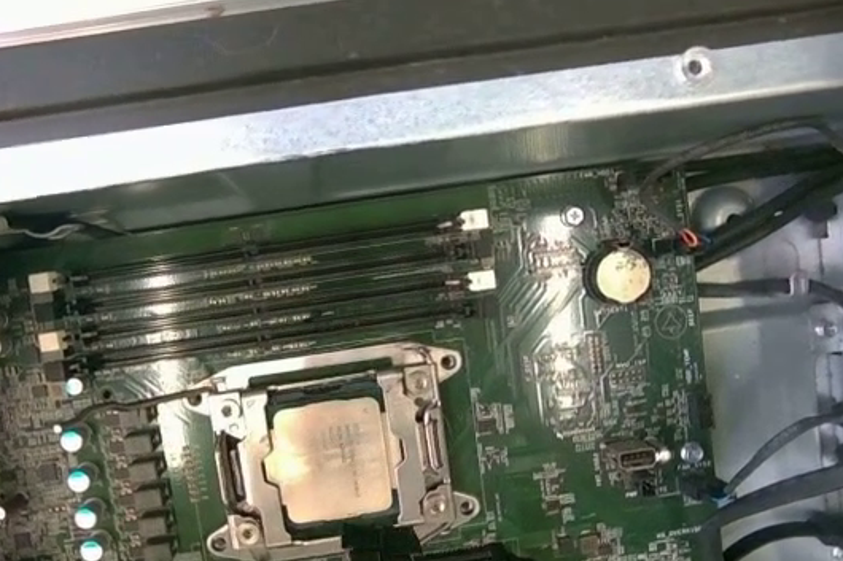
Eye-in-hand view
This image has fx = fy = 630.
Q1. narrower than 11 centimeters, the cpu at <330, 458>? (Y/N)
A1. Y

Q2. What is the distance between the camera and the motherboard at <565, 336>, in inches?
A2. Looking through the camera, the motherboard at <565, 336> is about 9 inches away.

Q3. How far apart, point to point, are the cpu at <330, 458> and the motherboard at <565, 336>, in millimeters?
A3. The 3D distance between the cpu at <330, 458> and the motherboard at <565, 336> comes to 99 millimeters.

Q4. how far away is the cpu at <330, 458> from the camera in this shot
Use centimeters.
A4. The camera is separated from the cpu at <330, 458> by 23 centimeters.

